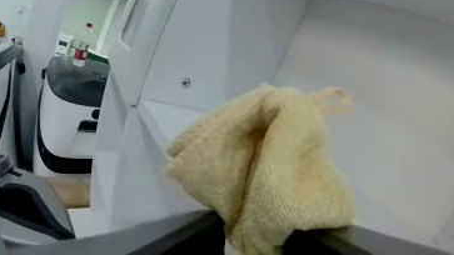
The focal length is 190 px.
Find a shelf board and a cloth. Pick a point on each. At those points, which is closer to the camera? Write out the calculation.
Shelf board: at (405, 224), depth ≈ 21.5 cm
Cloth: at (265, 169), depth ≈ 7.8 cm
Comparison: 7.8 < 21.5
Closer to the camera: cloth
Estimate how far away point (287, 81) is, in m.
0.365
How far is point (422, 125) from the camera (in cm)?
22.0
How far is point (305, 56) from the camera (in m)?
0.347
